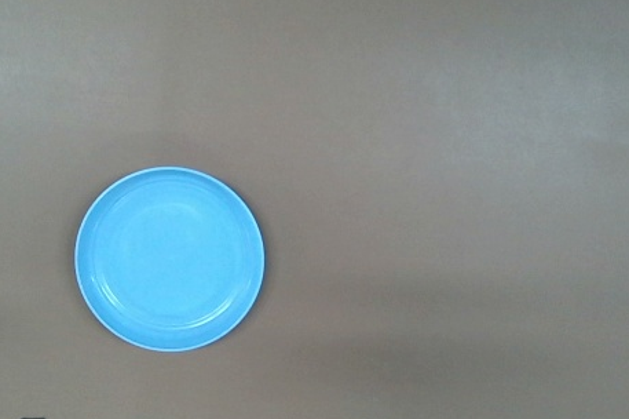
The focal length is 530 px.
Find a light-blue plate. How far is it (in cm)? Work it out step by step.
Location: (168, 243)
Edge pixels: (76, 259), (263, 259)
Apparent size = 263 - 76 = 187 px
Physical size ≈ 19.7 cm
Distance = focal length · physical size / apparent size = 530 · 19.7 / 187 = 55.8 cm
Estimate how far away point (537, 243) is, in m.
0.593
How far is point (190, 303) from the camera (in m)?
0.588
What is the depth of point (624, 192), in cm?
58.6
